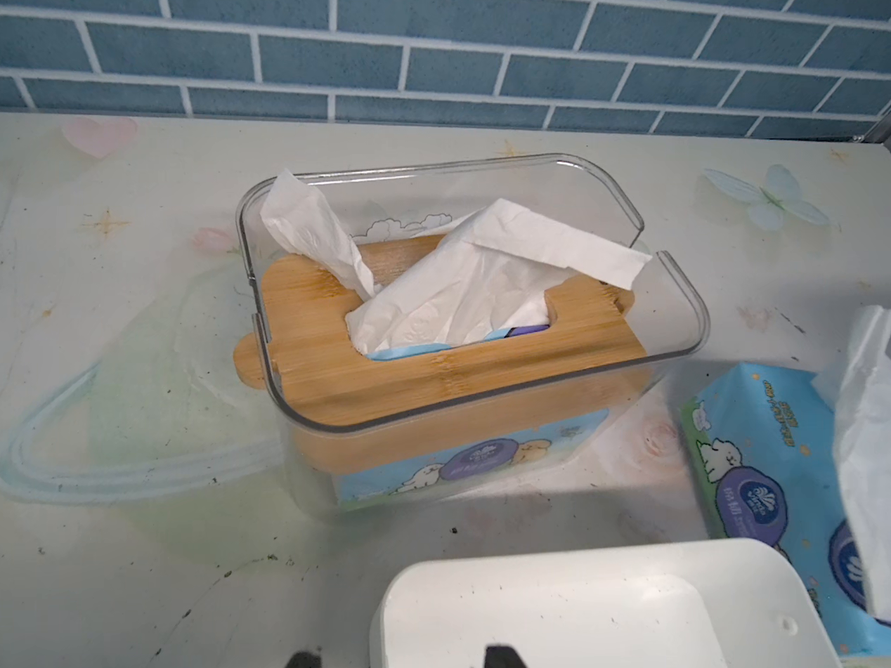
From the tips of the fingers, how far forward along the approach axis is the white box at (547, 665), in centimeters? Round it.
8 cm
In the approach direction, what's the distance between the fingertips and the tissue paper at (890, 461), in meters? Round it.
0.11 m
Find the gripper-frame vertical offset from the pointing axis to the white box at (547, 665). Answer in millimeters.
123 mm down
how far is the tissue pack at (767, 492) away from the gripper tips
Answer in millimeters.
239 mm
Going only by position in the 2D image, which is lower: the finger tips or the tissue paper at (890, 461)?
the finger tips
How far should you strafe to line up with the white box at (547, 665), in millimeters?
68 mm to the right
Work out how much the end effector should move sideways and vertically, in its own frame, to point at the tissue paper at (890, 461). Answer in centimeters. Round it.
21 cm to the right / 3 cm down
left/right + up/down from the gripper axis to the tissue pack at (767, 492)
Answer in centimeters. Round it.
19 cm to the right / 7 cm down
